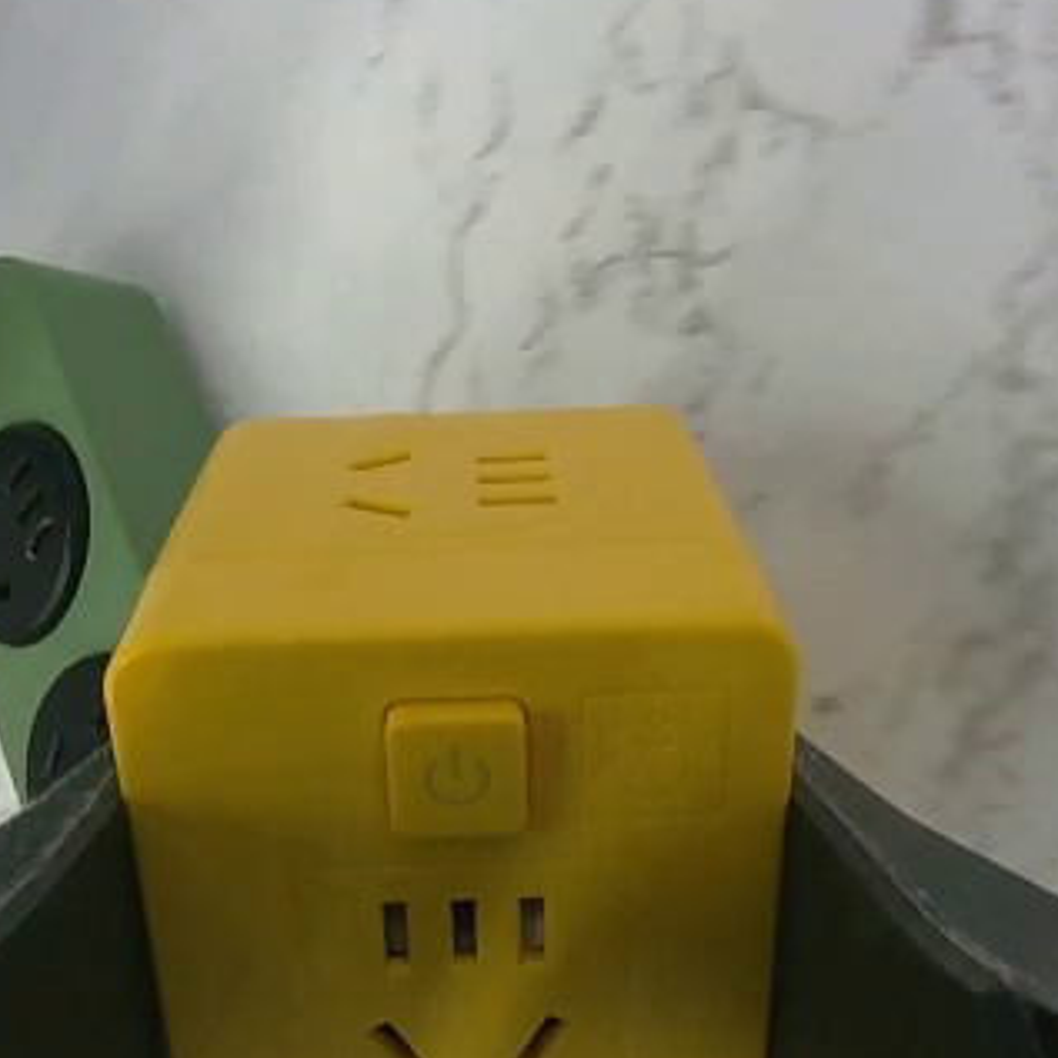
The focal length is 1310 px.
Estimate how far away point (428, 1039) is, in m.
0.12
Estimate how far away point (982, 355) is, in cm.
17.0
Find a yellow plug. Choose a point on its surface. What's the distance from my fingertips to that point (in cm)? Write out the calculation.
Where the fingertips would meet: pixel (467, 749), depth: about 14.9 cm
Yellow plug: pixel (448, 689), depth: about 11.0 cm
Forward = object depth - fingertip depth = 11.0 - 14.9 = -3.9 cm
Right of the fingertips: about -0.1 cm
Down from the fingertips: about -1.0 cm
Straight-line distance = sqrt(forward^2 + right^2 + down^2) = sqrt((-3.9)^2 + (-0.1)^2 + (-1.0)^2) = 4.0 cm
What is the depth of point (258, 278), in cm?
23.6
